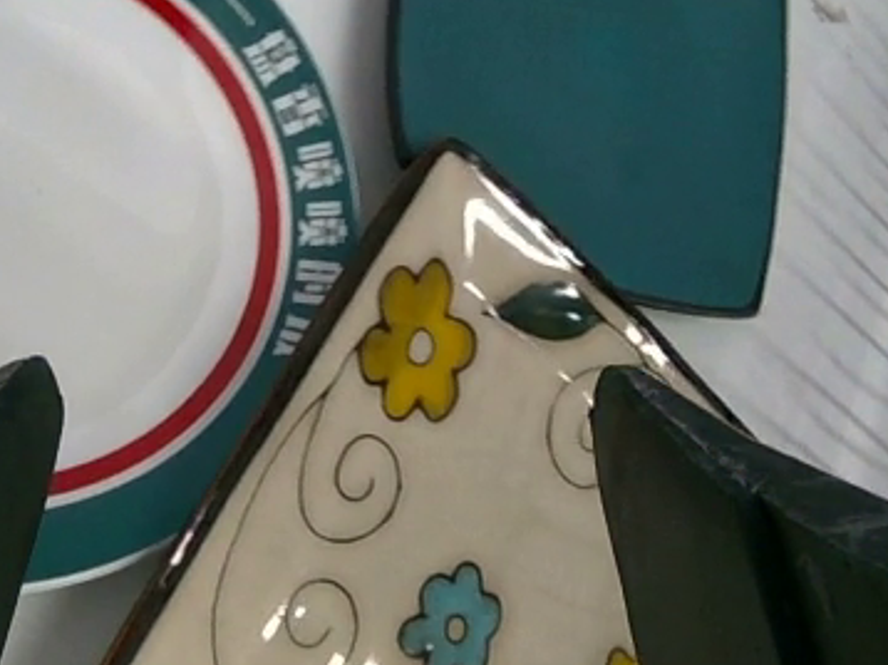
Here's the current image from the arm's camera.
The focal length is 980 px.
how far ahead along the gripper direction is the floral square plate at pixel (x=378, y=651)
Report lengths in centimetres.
1.1 centimetres.
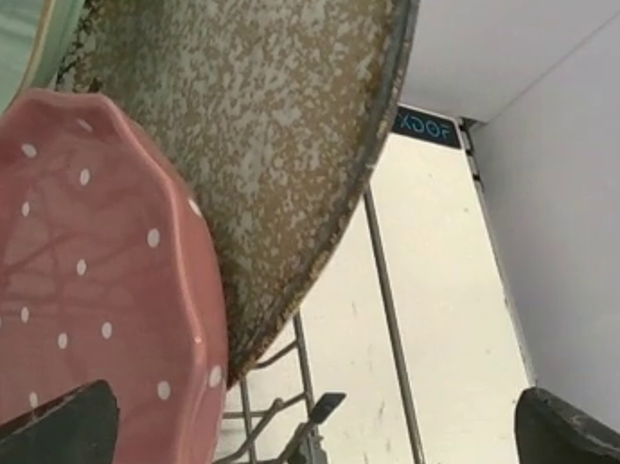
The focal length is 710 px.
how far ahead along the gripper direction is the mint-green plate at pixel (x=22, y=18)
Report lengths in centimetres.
21.4 centimetres.
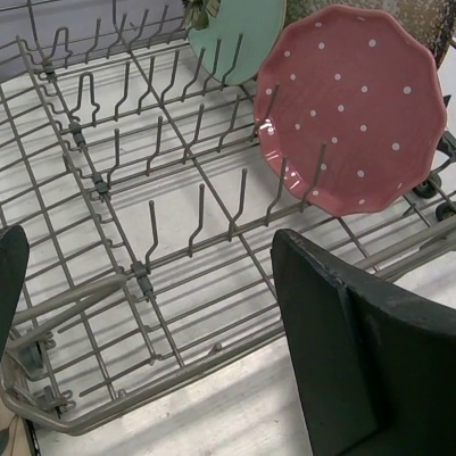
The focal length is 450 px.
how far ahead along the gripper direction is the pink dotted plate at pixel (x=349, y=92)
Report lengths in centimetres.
25.1 centimetres.
